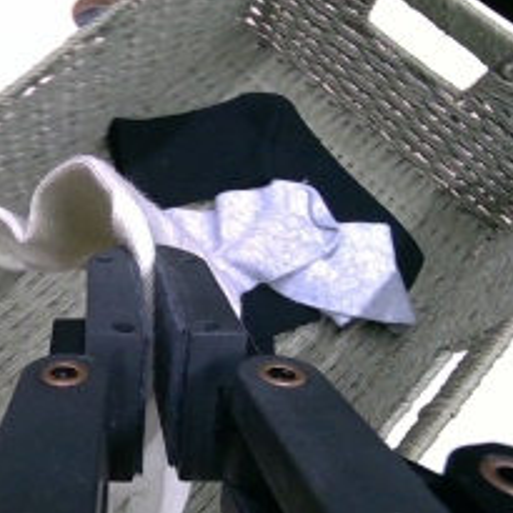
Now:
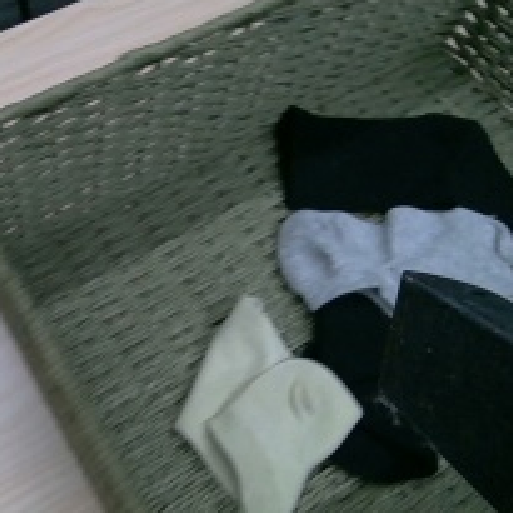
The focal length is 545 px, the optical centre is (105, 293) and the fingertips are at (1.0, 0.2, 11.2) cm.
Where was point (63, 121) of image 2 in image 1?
out of view
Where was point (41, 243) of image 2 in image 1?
out of view
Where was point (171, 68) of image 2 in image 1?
out of view
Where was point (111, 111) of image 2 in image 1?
out of view
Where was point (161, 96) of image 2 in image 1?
out of view
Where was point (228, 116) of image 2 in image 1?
[55, 148]
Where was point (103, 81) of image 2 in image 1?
out of view
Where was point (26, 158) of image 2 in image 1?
out of view
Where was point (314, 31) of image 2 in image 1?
[106, 63]
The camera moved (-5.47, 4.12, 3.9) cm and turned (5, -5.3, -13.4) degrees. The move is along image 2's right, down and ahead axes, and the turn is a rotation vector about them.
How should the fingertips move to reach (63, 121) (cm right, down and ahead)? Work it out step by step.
In image 1: out of view, so can't triangulate
Estimated depth ≈ 25.0 cm
Right of the camera = (x - centre x) × depth / focal length = (63 - 105) × 25.0 / 545 = -1.9 cm
Down from the camera = (y - centre y) × depth / focal length = (121 - 293) × 25.0 / 545 = -7.9 cm
From the fingertips = (right, down, depth) - fingertips = (-1.9, -7.9, 25.0) - (1.0, 0.2, 11.2) = (-2.9, -8.1, 13.8) cm
Between the fingers? no
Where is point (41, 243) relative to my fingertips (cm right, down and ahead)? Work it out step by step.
In image 1: out of view, so can't triangulate
Estimated depth ≈ 32.7 cm
Right of the camera = (x - centre x) × depth / focal length = (41 - 105) × 32.7 / 545 = -3.8 cm
Down from the camera = (y - centre y) × depth / focal length = (243 - 293) × 32.7 / 545 = -3.0 cm
From the fingertips = (right, down, depth) - fingertips = (-3.8, -3.0, 32.7) - (1.0, 0.2, 11.2) = (-4.8, -3.2, 21.5) cm
Between the fingers? no
